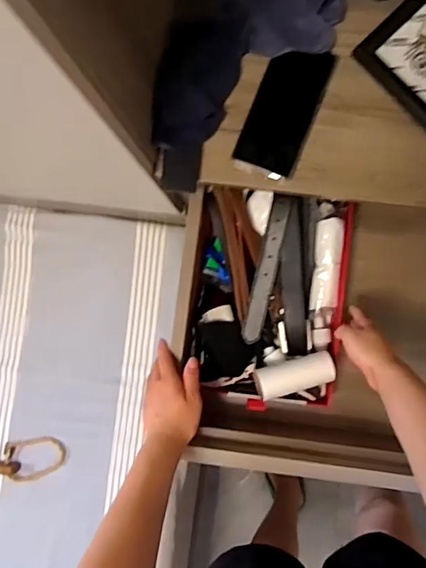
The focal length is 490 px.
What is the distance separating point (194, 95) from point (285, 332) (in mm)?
317

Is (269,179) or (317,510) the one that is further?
(317,510)

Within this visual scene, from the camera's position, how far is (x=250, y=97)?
59.5 centimetres

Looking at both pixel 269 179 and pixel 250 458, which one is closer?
pixel 269 179

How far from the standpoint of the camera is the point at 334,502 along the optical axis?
3.981ft

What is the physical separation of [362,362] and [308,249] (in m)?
0.18

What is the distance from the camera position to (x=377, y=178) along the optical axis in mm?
584

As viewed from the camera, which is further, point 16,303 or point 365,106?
point 16,303

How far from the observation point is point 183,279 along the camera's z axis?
2.127 feet

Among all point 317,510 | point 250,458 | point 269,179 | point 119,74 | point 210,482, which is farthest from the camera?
point 210,482

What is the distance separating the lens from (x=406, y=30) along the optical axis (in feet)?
1.84

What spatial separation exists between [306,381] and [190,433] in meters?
0.17

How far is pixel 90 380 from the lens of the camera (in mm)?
1075

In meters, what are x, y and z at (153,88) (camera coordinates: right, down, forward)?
(-0.065, -0.217, 0.561)

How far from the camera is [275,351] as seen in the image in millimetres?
671

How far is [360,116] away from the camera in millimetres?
575

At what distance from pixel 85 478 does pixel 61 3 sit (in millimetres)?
980

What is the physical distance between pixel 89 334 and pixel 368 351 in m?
0.68

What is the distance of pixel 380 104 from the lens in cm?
57.0

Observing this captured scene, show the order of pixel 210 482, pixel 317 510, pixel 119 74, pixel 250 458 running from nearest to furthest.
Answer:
1. pixel 119 74
2. pixel 250 458
3. pixel 317 510
4. pixel 210 482

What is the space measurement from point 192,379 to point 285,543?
1.905 ft

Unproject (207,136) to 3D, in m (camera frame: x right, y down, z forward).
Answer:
(-0.004, -0.174, 0.590)

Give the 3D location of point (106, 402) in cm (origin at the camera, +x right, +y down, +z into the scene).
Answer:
(-22.6, 25.5, 107.5)
